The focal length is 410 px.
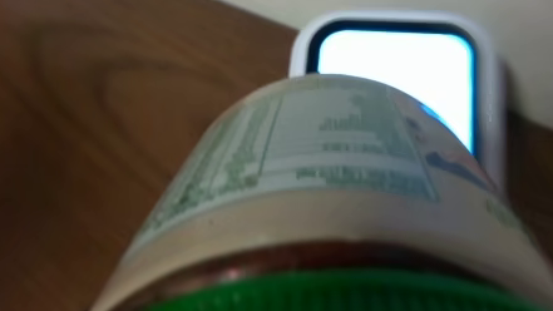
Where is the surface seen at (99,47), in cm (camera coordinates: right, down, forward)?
(-13.6, -8.5, 32.7)

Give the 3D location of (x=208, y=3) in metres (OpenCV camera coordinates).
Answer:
(-0.054, -0.125, 0.335)

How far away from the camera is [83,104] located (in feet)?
0.982

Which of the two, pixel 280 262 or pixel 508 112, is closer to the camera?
pixel 280 262

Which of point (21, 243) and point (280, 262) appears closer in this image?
point (280, 262)

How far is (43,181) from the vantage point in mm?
271

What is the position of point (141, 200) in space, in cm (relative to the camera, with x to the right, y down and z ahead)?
(-7.9, 2.6, 25.2)

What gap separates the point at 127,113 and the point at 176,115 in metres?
0.035

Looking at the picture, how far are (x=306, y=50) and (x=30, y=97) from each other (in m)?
0.235

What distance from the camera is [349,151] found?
0.201ft

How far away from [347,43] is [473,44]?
2.04 inches

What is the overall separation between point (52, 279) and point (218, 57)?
0.563 ft

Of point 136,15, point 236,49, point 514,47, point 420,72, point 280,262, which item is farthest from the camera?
point 136,15

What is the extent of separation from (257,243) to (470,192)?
0.111ft

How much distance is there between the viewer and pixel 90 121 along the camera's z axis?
29.0 cm

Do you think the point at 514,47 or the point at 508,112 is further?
the point at 508,112

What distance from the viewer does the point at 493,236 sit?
53 millimetres

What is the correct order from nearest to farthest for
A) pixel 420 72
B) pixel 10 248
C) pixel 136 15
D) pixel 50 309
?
pixel 420 72 → pixel 50 309 → pixel 10 248 → pixel 136 15

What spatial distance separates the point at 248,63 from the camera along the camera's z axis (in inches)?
11.54

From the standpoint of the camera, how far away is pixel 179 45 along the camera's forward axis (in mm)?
314

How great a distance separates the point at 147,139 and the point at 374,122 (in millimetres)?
227

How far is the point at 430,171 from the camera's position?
0.199ft

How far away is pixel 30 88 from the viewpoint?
31.6cm
